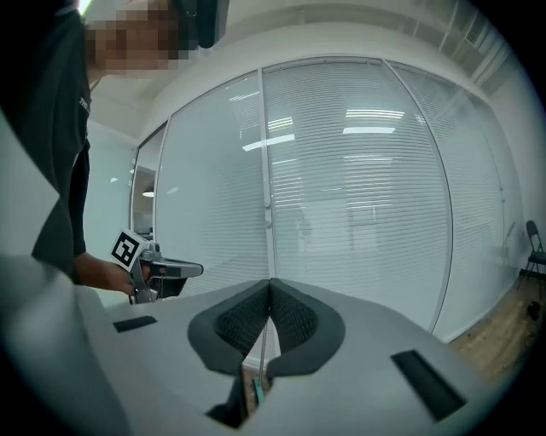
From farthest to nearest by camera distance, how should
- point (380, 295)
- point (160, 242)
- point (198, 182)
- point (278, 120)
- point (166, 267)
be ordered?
point (160, 242) > point (198, 182) > point (278, 120) > point (380, 295) > point (166, 267)

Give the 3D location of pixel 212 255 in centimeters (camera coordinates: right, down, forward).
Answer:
(-37.4, 25.4, 74.5)

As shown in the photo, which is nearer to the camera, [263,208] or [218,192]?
[263,208]

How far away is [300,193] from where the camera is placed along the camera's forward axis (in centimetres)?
61.2

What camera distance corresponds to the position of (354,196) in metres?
0.540

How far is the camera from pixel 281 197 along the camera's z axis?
2.086 feet

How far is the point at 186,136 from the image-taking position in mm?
893

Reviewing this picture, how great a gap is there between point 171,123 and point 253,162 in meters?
1.246

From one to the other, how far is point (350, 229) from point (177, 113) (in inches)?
75.16

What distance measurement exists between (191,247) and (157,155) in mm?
1179

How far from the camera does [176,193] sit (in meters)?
0.869

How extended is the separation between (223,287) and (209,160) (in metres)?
0.838

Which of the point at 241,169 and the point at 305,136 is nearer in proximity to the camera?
the point at 305,136

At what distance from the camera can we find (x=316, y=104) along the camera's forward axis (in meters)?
0.608

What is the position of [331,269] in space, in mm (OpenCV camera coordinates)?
(282, 256, 552)

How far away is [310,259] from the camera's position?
0.581 metres

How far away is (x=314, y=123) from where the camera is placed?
60.7cm

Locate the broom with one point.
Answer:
[257,389]
